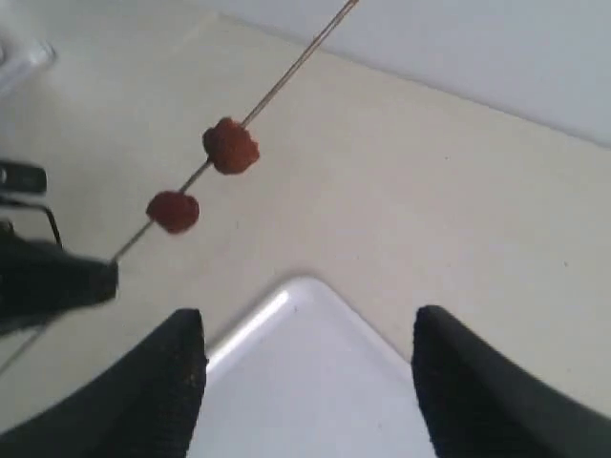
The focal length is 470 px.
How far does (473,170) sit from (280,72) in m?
0.276

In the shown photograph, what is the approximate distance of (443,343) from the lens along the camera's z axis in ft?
0.320

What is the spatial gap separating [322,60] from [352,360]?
34.9 cm

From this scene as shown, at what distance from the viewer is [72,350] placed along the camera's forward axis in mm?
439

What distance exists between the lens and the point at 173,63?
27.08 inches

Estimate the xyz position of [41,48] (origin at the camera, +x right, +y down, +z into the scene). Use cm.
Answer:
(-53.0, -32.7, 95.8)

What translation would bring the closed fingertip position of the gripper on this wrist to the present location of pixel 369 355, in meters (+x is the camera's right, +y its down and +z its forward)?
(0.044, 0.066, 0.206)

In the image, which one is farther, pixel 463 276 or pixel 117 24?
pixel 117 24

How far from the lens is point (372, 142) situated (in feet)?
1.450

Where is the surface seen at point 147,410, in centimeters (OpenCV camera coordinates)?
(-2.7, 3.5, 8.2)

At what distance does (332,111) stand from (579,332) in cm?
29.8

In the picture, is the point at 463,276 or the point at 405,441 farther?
the point at 463,276

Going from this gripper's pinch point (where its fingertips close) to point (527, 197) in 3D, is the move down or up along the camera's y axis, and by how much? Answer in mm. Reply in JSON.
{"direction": "up", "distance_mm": 43}

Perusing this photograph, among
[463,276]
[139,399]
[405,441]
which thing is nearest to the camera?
[139,399]

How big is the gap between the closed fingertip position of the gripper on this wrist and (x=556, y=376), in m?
0.228

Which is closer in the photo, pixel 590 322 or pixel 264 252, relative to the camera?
pixel 590 322

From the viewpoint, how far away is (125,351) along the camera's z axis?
0.412m

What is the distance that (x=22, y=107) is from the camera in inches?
32.62

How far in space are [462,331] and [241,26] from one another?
0.650m

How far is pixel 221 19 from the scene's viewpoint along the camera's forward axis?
2.321 feet

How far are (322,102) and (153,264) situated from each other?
0.786 feet

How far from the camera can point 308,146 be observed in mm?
470

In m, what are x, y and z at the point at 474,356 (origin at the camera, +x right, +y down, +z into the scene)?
(0.032, 0.028, 0.091)

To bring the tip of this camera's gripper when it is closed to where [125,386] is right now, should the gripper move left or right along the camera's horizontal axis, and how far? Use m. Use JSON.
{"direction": "left", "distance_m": 0.032}

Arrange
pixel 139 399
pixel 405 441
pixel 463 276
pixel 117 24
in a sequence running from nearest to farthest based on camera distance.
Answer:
pixel 139 399
pixel 405 441
pixel 463 276
pixel 117 24

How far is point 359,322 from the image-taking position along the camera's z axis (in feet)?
1.121
